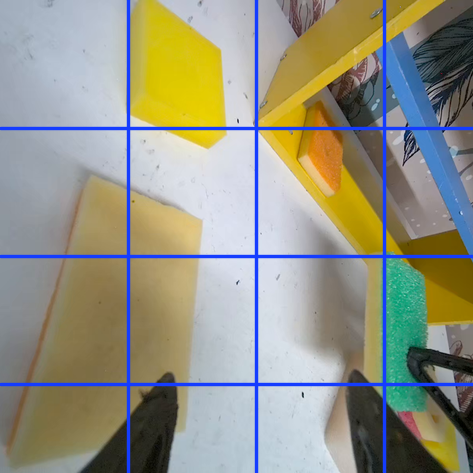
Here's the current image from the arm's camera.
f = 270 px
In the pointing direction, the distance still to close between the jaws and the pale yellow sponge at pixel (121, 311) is 4.0 cm.
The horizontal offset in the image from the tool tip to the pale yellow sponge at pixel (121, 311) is 6.8 cm to the left.
